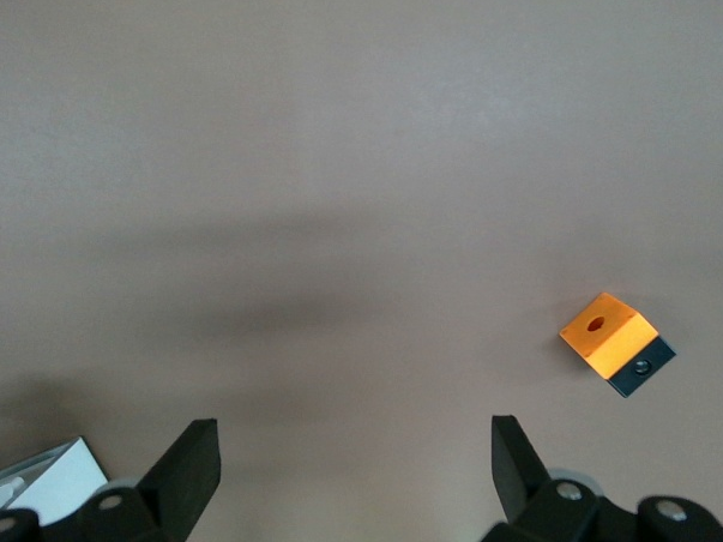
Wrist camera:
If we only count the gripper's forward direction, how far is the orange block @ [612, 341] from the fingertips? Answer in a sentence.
The forward distance from the fingertips along the gripper's axis to the orange block @ [612, 341] is 299 mm.
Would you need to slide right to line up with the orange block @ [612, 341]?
Yep
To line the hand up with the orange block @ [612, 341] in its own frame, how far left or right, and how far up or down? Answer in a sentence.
To center the orange block @ [612, 341] on the tool axis, the gripper moves 243 mm to the right and 62 mm down.
